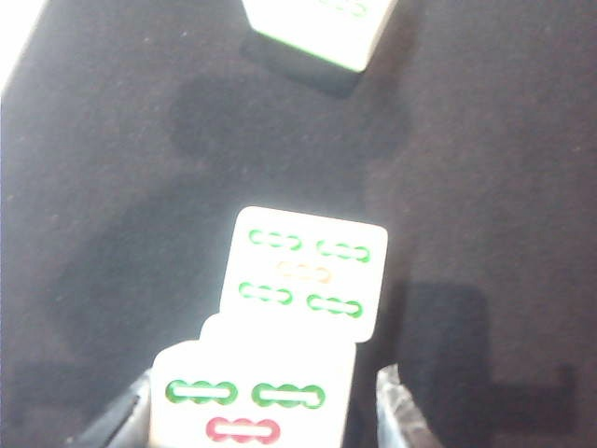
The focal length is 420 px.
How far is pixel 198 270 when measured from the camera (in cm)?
14.7

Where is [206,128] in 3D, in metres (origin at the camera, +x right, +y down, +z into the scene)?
(-0.036, -0.035, 0.154)

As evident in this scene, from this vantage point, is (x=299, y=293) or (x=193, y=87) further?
(x=193, y=87)

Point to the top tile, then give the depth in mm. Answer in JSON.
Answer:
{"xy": [253, 396], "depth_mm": 96}

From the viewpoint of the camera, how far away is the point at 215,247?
0.148 m

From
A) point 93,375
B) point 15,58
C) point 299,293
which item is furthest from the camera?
point 15,58

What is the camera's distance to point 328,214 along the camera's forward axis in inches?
5.75

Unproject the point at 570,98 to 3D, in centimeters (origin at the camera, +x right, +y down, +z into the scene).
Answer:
(9.0, -4.3, 14.5)

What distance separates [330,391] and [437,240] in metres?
0.068

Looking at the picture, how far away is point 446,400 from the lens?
0.135m

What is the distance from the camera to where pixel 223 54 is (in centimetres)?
15.7

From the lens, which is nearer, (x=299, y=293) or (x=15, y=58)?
(x=299, y=293)

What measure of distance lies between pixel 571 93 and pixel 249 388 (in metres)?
0.140

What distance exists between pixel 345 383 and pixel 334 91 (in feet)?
0.329

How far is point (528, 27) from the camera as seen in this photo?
5.86 inches

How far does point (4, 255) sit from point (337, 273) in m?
0.122

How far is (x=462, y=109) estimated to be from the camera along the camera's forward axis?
147 mm

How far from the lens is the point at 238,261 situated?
12.6cm
